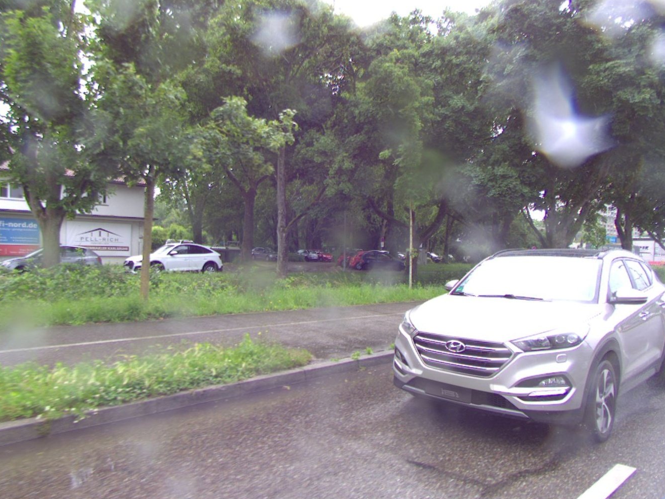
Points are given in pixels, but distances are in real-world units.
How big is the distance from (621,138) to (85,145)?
19.4 meters

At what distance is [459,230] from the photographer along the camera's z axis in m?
60.3

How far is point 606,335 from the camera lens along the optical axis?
14.9 feet

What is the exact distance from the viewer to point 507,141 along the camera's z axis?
22.1 m

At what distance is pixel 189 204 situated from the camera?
53725mm

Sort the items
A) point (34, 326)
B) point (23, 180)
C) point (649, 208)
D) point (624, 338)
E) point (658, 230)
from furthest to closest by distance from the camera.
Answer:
point (658, 230) > point (649, 208) > point (23, 180) > point (34, 326) > point (624, 338)

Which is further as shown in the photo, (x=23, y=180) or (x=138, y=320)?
(x=23, y=180)

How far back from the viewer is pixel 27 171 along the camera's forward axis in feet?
47.1

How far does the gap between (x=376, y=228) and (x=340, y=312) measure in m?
64.6

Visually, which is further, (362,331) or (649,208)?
(649,208)

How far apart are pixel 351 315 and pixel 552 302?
20.7 ft

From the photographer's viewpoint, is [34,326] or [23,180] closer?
[34,326]

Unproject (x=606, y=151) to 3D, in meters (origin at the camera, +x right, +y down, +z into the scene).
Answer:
(10.76, -3.72, 21.42)

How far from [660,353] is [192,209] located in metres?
50.4

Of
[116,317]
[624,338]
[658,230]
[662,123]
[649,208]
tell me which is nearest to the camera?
[624,338]

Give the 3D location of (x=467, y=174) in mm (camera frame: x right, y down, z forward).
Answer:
(5395, -2897, 21109)

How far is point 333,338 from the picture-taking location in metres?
8.11

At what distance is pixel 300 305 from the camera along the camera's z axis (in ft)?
40.1

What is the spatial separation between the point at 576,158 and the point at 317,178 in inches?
453

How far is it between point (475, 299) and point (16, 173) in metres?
16.2

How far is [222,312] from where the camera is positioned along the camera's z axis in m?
10.3

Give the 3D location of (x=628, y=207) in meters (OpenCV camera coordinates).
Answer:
(17.80, -2.41, 32.84)

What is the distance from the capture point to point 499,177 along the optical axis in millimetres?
20933
